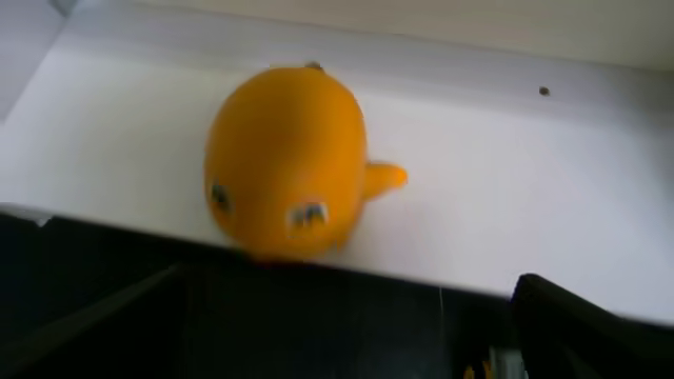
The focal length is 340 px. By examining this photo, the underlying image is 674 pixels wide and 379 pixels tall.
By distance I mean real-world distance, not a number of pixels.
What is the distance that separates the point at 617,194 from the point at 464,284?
0.419ft

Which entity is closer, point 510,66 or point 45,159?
point 45,159

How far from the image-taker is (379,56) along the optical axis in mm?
276

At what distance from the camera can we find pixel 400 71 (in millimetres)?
270

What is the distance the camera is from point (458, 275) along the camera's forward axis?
0.212 m

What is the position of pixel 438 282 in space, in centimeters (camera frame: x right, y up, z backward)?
(6.7, -5.7, -21.0)

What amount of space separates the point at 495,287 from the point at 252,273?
0.655 feet

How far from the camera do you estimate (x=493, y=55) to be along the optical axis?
0.277 metres

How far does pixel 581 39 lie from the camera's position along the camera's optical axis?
258mm

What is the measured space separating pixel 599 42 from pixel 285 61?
24.2 cm

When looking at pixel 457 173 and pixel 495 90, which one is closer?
pixel 457 173

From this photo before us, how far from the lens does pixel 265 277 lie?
0.307 m

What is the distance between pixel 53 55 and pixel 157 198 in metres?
0.169

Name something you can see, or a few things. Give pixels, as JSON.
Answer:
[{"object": "orange round toy", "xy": [290, 162]}]

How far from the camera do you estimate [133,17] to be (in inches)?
11.59

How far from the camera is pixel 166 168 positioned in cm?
24.1

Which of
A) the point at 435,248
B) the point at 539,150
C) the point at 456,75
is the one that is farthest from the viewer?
the point at 456,75

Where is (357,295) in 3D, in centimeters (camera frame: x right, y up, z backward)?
(2.5, -9.3, -30.2)
